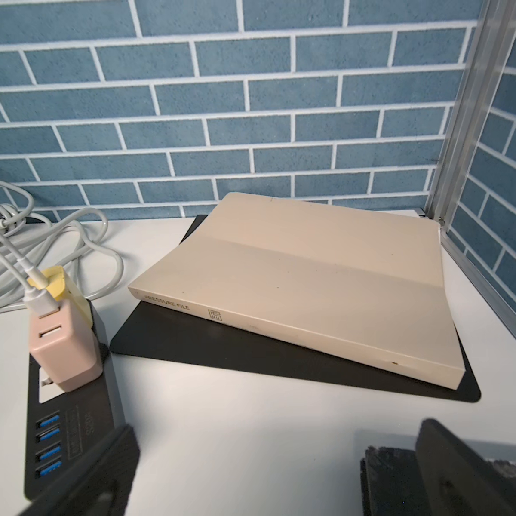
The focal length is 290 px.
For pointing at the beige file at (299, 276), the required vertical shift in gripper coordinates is down.
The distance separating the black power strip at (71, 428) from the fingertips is 0.155 meters.
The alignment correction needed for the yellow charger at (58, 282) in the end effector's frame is 0.158 meters left and 0.021 meters down.
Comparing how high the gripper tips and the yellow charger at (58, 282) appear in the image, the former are lower.
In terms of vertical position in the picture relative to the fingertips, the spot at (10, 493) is further down.
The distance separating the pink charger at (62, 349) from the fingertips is 0.157 meters.
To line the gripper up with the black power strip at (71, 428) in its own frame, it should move 0.122 meters left and 0.077 meters down.
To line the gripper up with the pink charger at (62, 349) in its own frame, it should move 0.131 meters left and 0.039 meters down.
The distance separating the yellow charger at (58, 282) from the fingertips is 0.202 meters.
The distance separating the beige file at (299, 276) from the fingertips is 0.217 meters.
